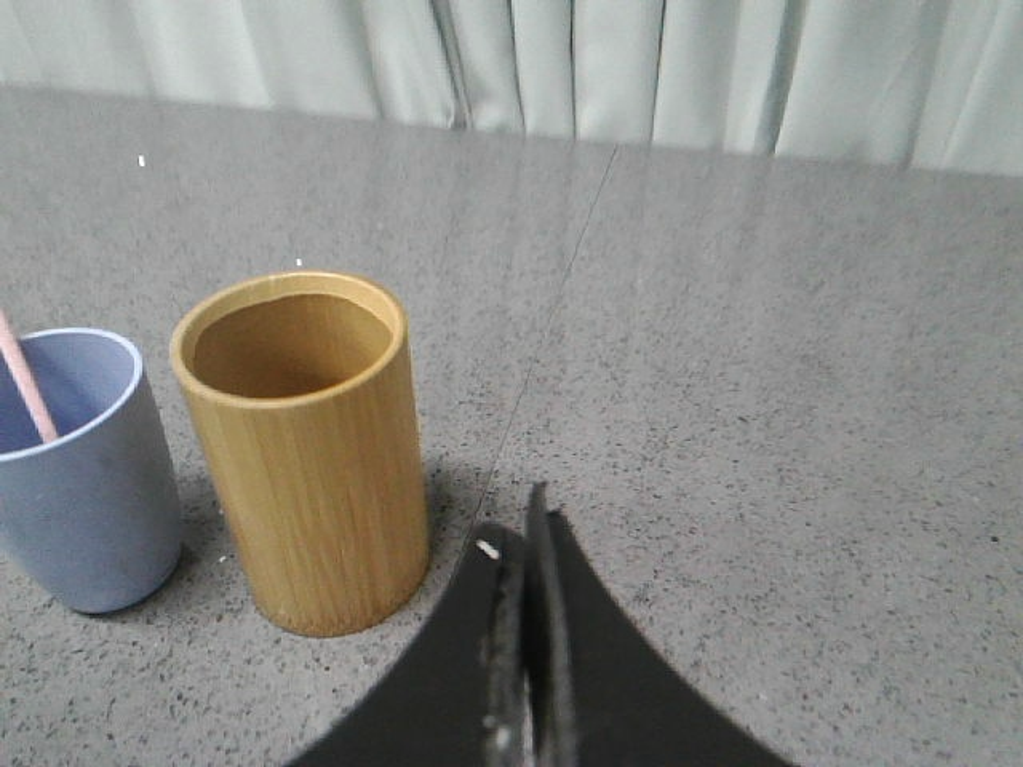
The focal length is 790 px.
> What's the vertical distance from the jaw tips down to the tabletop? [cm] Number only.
19.5
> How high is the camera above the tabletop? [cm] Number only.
29.3
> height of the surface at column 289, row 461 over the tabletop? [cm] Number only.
10.4
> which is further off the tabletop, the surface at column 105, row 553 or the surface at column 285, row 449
surface at column 285, row 449
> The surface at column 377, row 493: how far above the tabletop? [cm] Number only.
7.5
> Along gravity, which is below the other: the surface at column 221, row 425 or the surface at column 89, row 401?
surface at column 89, row 401
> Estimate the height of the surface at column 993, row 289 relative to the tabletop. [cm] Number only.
0.0
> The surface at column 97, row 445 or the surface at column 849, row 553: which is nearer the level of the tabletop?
surface at column 849, row 553
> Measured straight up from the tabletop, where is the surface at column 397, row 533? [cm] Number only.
4.6
